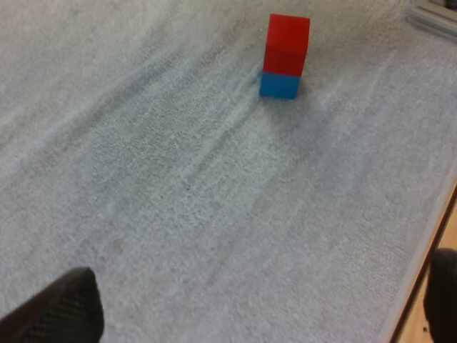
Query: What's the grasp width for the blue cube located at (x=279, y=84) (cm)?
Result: Approximately 3.8 cm.
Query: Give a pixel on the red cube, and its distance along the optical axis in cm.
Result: (x=288, y=44), 40.7 cm
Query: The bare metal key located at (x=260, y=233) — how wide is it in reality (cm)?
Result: Not visible.
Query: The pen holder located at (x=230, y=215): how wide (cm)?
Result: Not in this picture.
